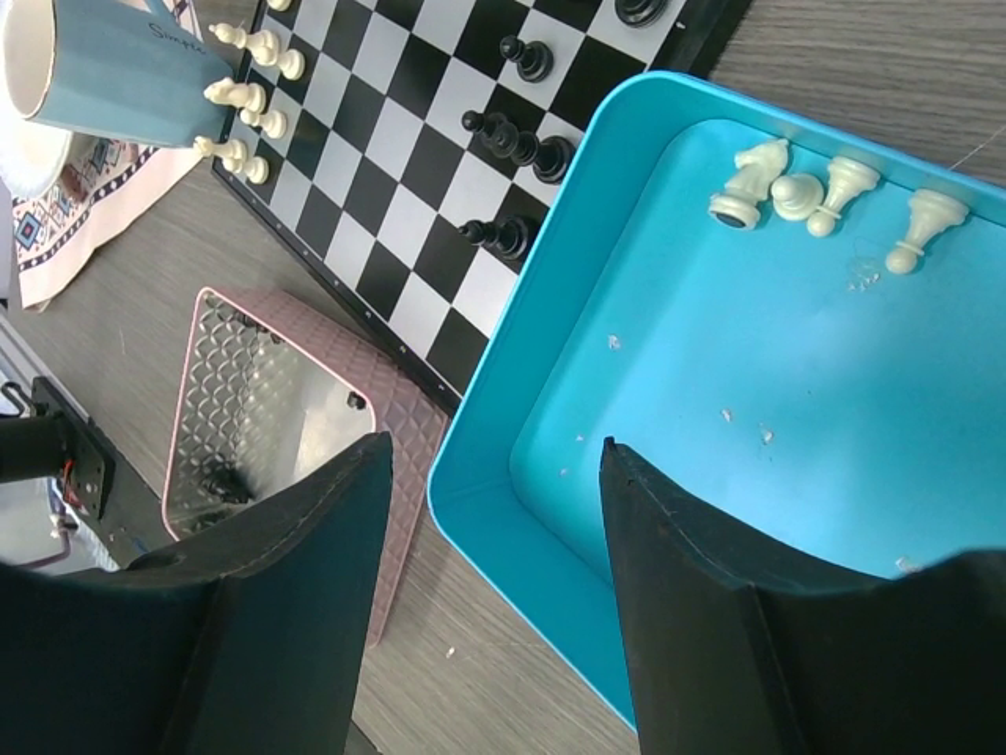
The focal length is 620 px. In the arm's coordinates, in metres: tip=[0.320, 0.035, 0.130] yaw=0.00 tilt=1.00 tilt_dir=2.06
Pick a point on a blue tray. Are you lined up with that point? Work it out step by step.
Blue tray: pixel (654, 323)
Where the gripper would land, going straight down: (671, 416)
Error right in the image ≈ -0.008 m
Error up in the image ≈ 0.037 m
Image right, in the arm's axes = (cos(yaw), sin(yaw)) = (cos(0.00), sin(0.00)) = (1.000, 0.000)
Image up, in the arm's axes = (-sin(yaw), cos(yaw)) = (0.000, 1.000)
Move = error right · image right + error up · image up = -0.008 · (1.000, 0.000) + 0.037 · (0.000, 1.000) = (-0.008, 0.037) m
Goal = tip + move = (0.320, 0.035) + (-0.008, 0.037) = (0.312, 0.072) m
Distance to move = √((-0.008)² + 0.037²) = 0.038 m
Lined up (within 0.02 m)? 0.038 ≥ 0.02, so no
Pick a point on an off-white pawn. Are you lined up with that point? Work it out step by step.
Off-white pawn: pixel (937, 213)
Where the gripper would land, going straight down: (671, 416)
Error right in the image ≈ 0.086 m
Error up in the image ≈ 0.066 m
Image right, in the arm's axes = (cos(yaw), sin(yaw)) = (cos(0.00), sin(0.00)) = (1.000, 0.000)
Image up, in the arm's axes = (-sin(yaw), cos(yaw)) = (0.000, 1.000)
Move = error right · image right + error up · image up = 0.086 · (1.000, 0.000) + 0.066 · (0.000, 1.000) = (0.086, 0.066) m
Goal = tip + move = (0.320, 0.035) + (0.086, 0.066) = (0.406, 0.101) m
Distance to move = √(0.086² + 0.066²) = 0.108 m
Lined up (within 0.02 m)? 0.108 ≥ 0.02, so no
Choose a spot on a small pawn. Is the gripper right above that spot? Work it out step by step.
Small pawn: pixel (854, 180)
Where the gripper would land, going straight down: (671, 416)
Error right in the image ≈ 0.064 m
Error up in the image ≈ 0.079 m
Image right, in the arm's axes = (cos(yaw), sin(yaw)) = (cos(0.00), sin(0.00)) = (1.000, 0.000)
Image up, in the arm's axes = (-sin(yaw), cos(yaw)) = (0.000, 1.000)
Move = error right · image right + error up · image up = 0.064 · (1.000, 0.000) + 0.079 · (0.000, 1.000) = (0.064, 0.079) m
Goal = tip + move = (0.320, 0.035) + (0.064, 0.079) = (0.384, 0.114) m
Distance to move = √(0.064² + 0.079²) = 0.102 m
Lined up (within 0.02 m)? 0.102 ≥ 0.02, so no
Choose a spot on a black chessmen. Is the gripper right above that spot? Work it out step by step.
Black chessmen: pixel (532, 58)
Where the gripper would land, going straight down: (671, 416)
Error right in the image ≈ -0.049 m
Error up in the image ≈ 0.142 m
Image right, in the arm's axes = (cos(yaw), sin(yaw)) = (cos(0.00), sin(0.00)) = (1.000, 0.000)
Image up, in the arm's axes = (-sin(yaw), cos(yaw)) = (0.000, 1.000)
Move = error right · image right + error up · image up = -0.049 · (1.000, 0.000) + 0.142 · (0.000, 1.000) = (-0.049, 0.142) m
Goal = tip + move = (0.320, 0.035) + (-0.049, 0.142) = (0.271, 0.177) m
Distance to move = √((-0.049)² + 0.142²) = 0.150 m
Lined up (within 0.02 m)? 0.150 ≥ 0.02, so no
